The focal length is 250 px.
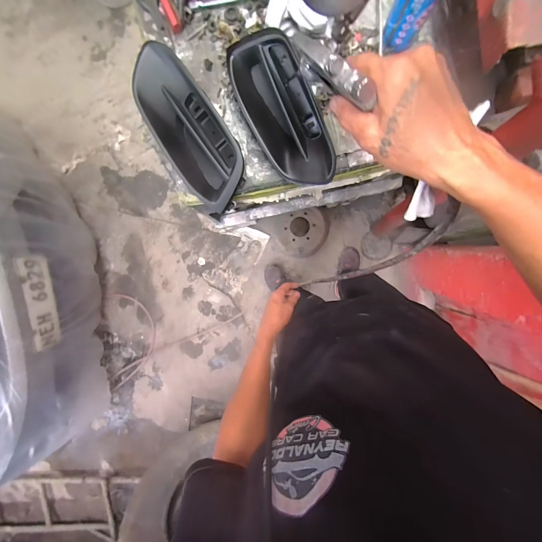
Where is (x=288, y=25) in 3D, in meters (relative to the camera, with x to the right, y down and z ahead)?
(0.034, -0.469, 0.480)

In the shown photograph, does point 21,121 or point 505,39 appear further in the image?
point 21,121

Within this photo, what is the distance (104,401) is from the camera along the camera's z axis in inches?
56.13

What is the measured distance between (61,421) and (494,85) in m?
2.103

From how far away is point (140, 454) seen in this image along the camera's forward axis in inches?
63.03

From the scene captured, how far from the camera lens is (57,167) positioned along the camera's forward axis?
1.313m

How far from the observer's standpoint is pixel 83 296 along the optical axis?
117.9 cm

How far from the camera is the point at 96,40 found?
1227mm

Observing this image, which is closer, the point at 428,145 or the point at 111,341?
the point at 428,145

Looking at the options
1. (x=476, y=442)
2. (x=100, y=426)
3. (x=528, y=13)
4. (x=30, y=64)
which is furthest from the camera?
(x=100, y=426)

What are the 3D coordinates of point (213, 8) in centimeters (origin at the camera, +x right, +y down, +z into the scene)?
(-11.6, -52.8, 50.5)

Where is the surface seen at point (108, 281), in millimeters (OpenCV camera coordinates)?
(-895, 55, 1388)

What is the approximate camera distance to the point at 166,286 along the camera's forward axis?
4.518 ft

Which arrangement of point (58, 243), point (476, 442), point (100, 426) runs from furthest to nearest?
point (100, 426)
point (58, 243)
point (476, 442)

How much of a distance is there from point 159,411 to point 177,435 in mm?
181

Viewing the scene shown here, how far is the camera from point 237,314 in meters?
1.392

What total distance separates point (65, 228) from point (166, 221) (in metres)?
0.433

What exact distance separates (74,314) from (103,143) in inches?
34.64

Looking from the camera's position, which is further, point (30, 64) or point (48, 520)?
point (48, 520)

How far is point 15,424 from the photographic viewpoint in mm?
926

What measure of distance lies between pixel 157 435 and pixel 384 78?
6.603 ft

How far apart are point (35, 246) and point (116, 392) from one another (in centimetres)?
94.3

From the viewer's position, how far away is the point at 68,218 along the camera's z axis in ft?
3.833
